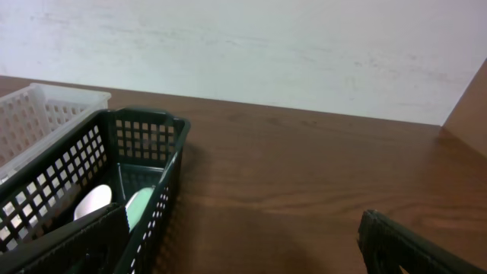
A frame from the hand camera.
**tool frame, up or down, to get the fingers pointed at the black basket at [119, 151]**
down

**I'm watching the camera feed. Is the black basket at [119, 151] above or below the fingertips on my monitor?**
above

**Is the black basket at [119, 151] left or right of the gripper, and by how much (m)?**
left: 0.179 metres

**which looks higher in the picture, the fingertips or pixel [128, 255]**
the fingertips

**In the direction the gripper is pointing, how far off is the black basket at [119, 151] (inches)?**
9.5 inches

